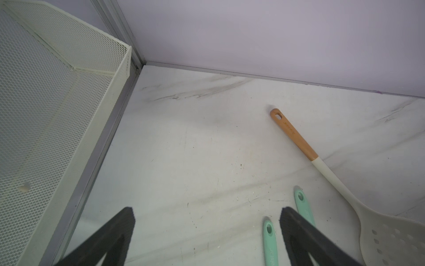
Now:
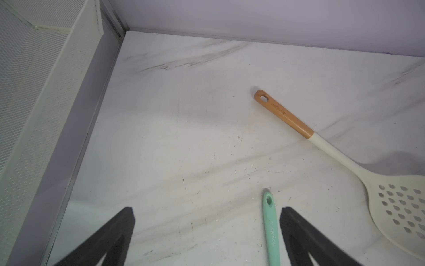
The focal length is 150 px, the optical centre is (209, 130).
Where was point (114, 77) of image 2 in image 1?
[130, 104]
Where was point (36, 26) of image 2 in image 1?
[75, 68]
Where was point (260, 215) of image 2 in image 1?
[261, 243]
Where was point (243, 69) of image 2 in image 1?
[246, 102]
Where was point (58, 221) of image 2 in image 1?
[67, 239]
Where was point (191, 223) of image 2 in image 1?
[193, 248]
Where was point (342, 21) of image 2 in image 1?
[334, 65]
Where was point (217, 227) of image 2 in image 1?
[219, 254]
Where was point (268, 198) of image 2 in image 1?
[268, 226]
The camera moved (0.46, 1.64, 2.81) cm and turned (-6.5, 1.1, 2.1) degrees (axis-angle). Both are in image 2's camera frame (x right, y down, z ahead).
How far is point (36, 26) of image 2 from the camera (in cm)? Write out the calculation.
Match in image 1: (75, 68)
Lens distortion: small, but non-square pixels can throw off triangulation
Depth: about 20.0 cm
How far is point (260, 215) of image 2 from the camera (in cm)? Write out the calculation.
Match in image 1: (261, 243)
Lens distortion: small, but non-square pixels can throw off triangulation
Depth: about 25.4 cm
